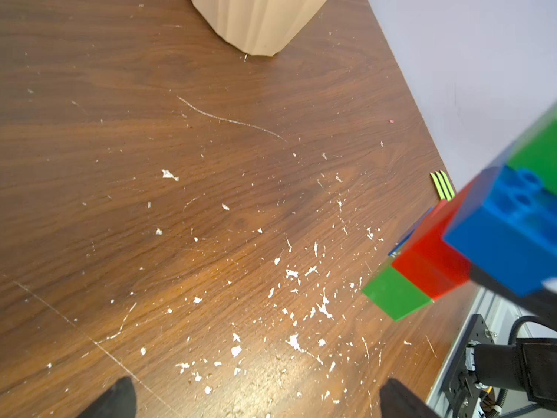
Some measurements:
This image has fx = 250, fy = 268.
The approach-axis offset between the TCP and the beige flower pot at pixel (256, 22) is 0.29 m.
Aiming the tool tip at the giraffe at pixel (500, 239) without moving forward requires 0.08 m right and 0.05 m up.
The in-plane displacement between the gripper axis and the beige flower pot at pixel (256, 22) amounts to 0.00 m right and 0.16 m up.
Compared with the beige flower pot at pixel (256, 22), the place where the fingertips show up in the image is lower.
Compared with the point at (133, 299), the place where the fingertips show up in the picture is lower.
